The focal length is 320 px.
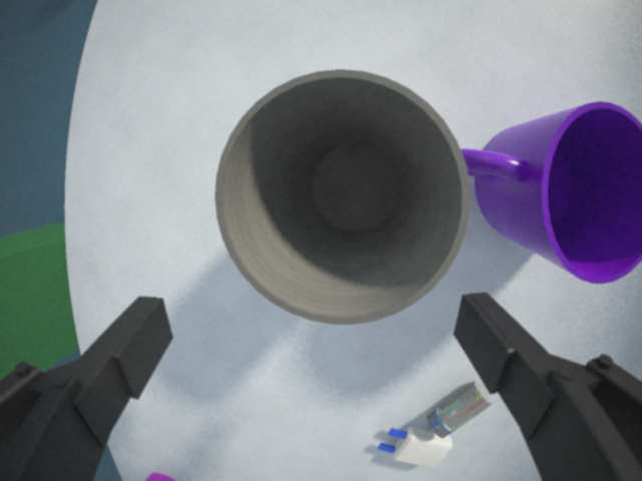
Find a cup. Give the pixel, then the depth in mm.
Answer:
[342, 196], 210 mm

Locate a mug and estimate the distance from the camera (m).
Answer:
[577,188], 0.172 m

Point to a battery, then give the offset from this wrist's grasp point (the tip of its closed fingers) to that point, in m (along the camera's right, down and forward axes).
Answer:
(458, 409), offset (0.110, 0.106, 0.112)

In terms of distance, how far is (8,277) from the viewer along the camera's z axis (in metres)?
0.85

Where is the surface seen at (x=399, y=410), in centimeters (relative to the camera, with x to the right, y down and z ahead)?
(6.7, 14.6, 24.2)

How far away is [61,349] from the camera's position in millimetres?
1170

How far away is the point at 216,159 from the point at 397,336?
18.9 cm

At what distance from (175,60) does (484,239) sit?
0.27m

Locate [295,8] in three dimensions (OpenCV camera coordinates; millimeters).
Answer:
(-19, -169, 190)

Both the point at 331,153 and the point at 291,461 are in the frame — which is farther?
the point at 291,461

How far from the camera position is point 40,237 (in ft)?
3.62

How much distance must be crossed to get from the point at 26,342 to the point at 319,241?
1.59m

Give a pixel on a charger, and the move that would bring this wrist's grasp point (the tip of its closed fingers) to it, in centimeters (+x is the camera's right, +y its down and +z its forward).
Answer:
(417, 447), offset (8.7, 15.5, 13.2)

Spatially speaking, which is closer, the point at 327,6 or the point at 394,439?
the point at 327,6

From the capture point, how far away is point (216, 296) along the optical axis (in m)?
0.25

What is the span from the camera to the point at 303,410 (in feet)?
0.84

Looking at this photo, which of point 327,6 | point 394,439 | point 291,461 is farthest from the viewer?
point 291,461

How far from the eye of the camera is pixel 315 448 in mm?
266

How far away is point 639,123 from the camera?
87mm

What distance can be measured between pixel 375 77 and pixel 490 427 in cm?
29.9

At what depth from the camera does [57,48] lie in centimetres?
123.0
